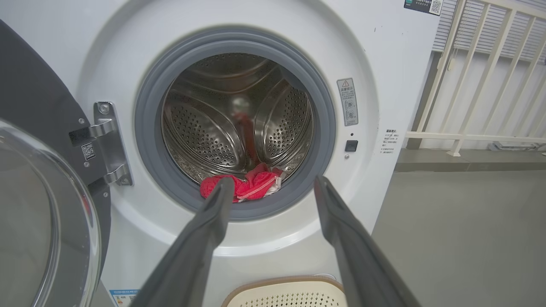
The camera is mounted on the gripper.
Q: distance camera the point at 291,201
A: 16.2 inches.
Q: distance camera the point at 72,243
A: 8.5 inches.
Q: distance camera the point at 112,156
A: 12.4 inches.
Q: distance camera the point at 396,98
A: 13.4 inches.
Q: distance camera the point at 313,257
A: 18.1 inches.
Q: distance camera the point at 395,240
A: 30.8 inches.
